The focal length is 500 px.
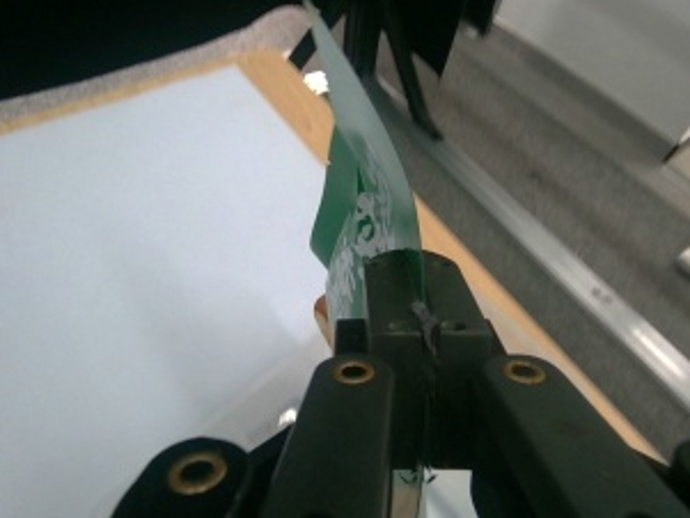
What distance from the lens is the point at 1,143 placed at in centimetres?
43.9

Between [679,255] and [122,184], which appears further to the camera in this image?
[679,255]

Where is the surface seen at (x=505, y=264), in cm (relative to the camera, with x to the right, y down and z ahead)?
(41.0, 1.5, 125.8)

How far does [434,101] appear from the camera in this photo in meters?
1.585

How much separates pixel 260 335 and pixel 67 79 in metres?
1.178

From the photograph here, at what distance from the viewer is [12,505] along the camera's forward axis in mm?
288

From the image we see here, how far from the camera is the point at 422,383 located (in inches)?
3.16

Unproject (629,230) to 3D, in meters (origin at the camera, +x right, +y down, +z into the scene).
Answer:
(0.784, -0.079, 1.340)

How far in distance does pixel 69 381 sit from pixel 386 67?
1.539 m

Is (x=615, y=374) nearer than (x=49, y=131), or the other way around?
(x=49, y=131)

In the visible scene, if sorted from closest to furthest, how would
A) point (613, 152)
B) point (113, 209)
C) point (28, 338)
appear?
1. point (28, 338)
2. point (113, 209)
3. point (613, 152)

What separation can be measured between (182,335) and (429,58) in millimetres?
1265

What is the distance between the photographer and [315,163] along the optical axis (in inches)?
17.95

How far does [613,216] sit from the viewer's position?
1364 mm

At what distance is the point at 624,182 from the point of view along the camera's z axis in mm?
1437

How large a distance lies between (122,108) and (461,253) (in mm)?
340

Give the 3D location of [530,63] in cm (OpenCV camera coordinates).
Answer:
(63.5, -67.0, 167.8)

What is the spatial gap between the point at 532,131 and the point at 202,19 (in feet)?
3.312

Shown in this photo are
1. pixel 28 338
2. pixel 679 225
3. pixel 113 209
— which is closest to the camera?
pixel 28 338

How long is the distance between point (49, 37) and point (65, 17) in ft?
0.198

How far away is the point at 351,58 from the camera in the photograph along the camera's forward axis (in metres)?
1.558

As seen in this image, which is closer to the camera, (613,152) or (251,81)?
(251,81)

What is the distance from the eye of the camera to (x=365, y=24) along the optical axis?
1.457 m
